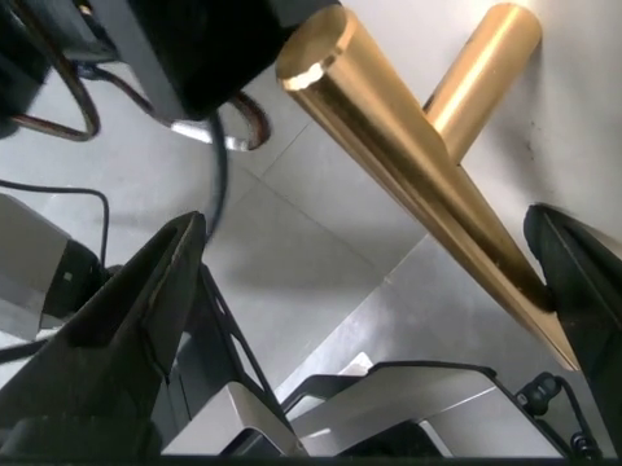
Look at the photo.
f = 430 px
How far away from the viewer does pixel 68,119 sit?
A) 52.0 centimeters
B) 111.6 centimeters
A
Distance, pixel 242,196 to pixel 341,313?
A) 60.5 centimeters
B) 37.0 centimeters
B
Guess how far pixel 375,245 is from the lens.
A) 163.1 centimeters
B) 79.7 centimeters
B
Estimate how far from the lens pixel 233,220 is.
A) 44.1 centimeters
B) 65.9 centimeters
B
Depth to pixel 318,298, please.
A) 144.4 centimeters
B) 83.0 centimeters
B
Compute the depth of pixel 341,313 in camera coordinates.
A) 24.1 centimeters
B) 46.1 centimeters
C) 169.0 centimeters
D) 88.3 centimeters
D
